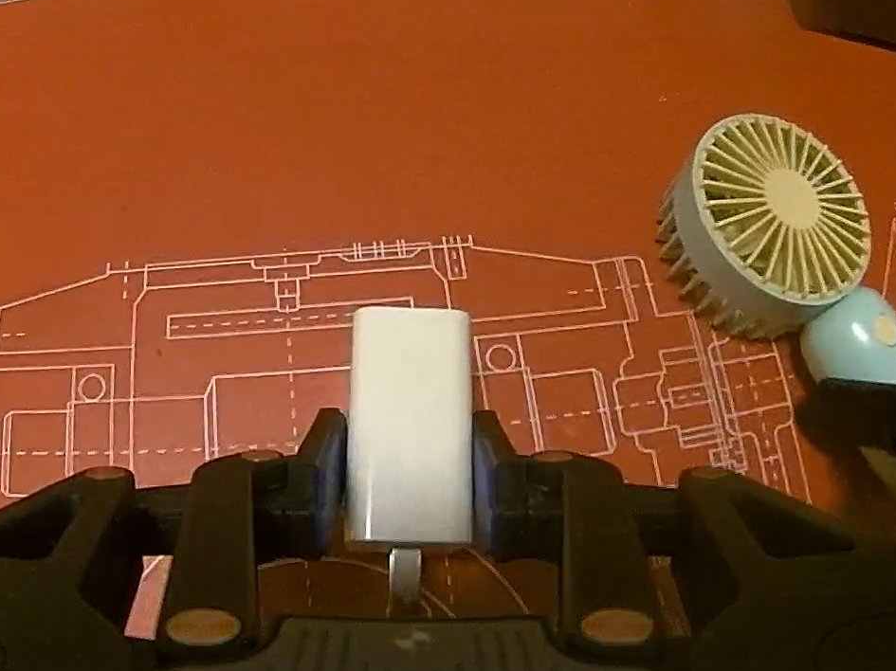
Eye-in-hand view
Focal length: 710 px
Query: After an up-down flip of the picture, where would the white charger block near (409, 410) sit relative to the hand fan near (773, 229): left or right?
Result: left
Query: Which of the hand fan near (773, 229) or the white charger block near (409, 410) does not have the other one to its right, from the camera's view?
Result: the hand fan
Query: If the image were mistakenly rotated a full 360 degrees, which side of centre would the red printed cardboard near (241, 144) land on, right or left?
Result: left
